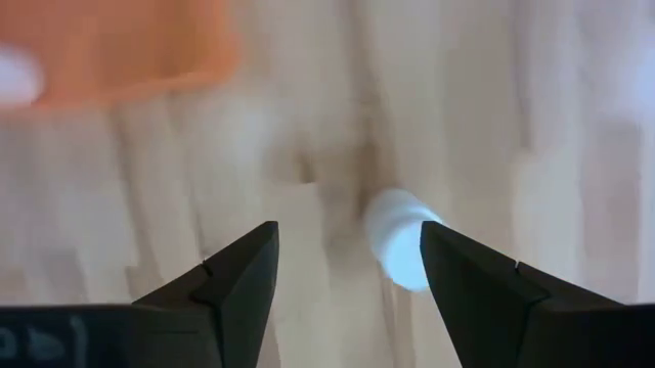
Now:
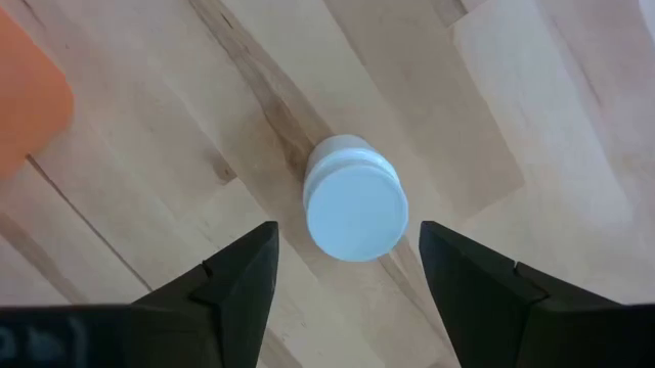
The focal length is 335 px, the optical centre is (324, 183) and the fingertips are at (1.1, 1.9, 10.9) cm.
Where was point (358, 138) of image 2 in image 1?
[415, 198]
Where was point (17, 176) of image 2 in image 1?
[151, 103]
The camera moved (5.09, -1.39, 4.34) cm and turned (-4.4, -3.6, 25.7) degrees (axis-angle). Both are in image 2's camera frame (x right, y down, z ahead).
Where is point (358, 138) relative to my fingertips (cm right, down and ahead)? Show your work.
Match in image 1: (415, 198)
Lens distortion: small
Corrected for the turn = (415, 198) rotated by (4.4, 3.6, -25.7) degrees = (429, 127)
Shift in x = 429 - 358 = 71 px
Pixels from centre = 429 - 324 = 105 px
Depth = (focal length × move right - pixels from centre × move ahead) / shift = (335 × 5.09 - 105 × 4.34) / 71 = (1705.15 - 455.7) / 71 = 1249.45 / 71 = 17.6 cm
Right of the camera = (x - centre x) × depth / focal length = (358 - 324) × 17.6 / 335 = 1.8 cm
Down from the camera = (y - centre y) × depth / focal length = (138 - 183) × 17.6 / 335 = -2.4 cm
From the fingertips = (right, down, depth) - fingertips = (1.8, -2.4, 17.6) - (1.1, 1.9, 10.9) = (0.7, -4.3, 6.7) cm
Between the fingers? no
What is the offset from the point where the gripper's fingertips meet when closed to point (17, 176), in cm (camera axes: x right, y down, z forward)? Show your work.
Match in image 1: (151, 103)
Lens distortion: small
Corrected for the turn = (151, 103) rotated by (4.4, 3.6, -25.7) degrees = (152, 157)
Shift in x = 152 - 17 = 135 px
Pixels from centre = 152 - 324 = -172 px
Depth = (focal length × move right - pixels from centre × move ahead) / shift = (335 × 5.09 - (-172) × 4.34) / 135 = (1705.15 - (-746.48)) / 135 = 2451.63 / 135 = 18.2 cm
Right of the camera ≈ -16.9 cm
Down from the camera ≈ -0.4 cm
From the fingertips = (right, down, depth) - fingertips = (-16.9, -0.4, 18.2) - (1.1, 1.9, 10.9) = (-18.0, -2.3, 7.3) cm
Between the fingers? no
